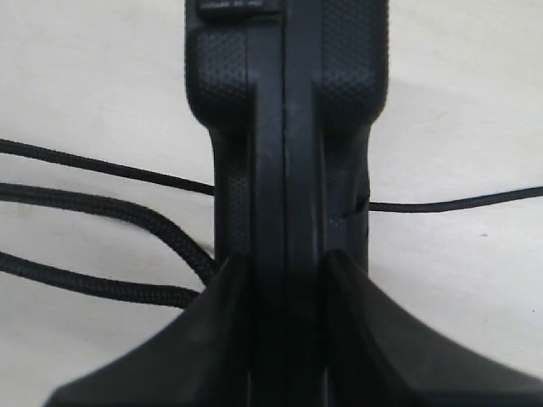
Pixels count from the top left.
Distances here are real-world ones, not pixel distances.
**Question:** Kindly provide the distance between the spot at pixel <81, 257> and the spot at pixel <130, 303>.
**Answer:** Around 0.055 meters.

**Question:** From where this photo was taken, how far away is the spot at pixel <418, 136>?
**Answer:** Around 0.314 meters.

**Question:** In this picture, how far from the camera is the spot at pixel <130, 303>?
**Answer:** Around 0.335 meters.

